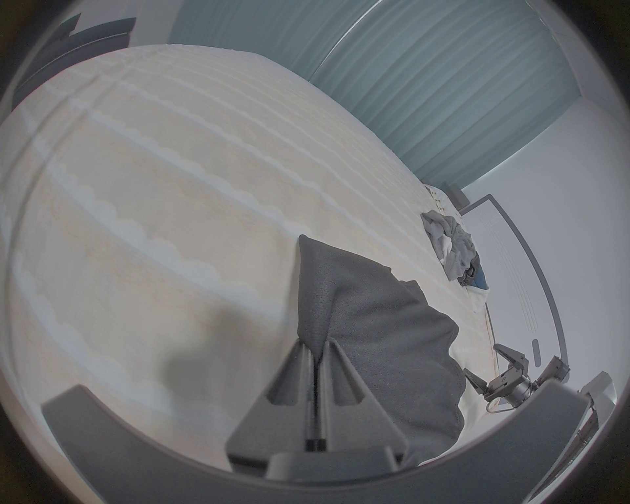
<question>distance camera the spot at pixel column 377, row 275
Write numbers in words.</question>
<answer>Seventeen centimetres</answer>
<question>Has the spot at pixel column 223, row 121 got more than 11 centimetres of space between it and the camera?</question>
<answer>Yes</answer>
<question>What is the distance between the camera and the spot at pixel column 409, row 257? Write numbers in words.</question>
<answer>Twenty-nine centimetres</answer>
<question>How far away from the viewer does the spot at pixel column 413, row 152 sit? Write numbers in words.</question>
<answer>One hundred twenty-five centimetres</answer>
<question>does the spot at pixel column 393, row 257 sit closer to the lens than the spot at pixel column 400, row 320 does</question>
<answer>No</answer>
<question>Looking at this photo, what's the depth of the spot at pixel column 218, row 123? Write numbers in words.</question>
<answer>Sixteen centimetres</answer>
